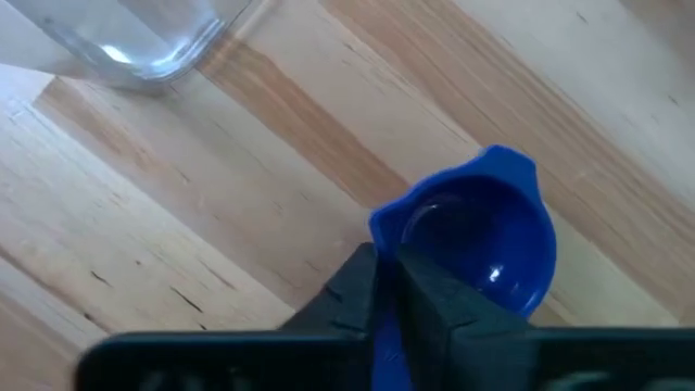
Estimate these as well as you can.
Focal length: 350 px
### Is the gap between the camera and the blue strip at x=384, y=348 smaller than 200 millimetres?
Yes.

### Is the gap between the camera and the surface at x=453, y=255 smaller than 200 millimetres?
Yes.

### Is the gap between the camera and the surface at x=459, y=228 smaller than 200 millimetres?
Yes.

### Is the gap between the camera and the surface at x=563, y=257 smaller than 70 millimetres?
No.

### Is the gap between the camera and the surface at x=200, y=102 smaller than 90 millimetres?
No.

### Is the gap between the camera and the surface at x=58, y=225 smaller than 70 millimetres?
No.

